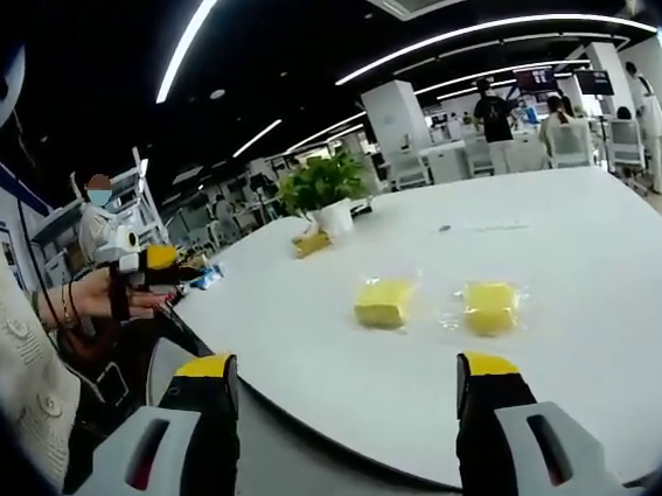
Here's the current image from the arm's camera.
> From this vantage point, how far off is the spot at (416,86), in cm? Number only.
526.3
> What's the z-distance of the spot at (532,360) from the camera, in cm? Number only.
20.1
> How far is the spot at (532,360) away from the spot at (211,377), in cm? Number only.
32.8
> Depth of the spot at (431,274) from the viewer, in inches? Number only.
18.8
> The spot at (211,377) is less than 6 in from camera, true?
yes
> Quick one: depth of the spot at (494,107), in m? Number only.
1.972
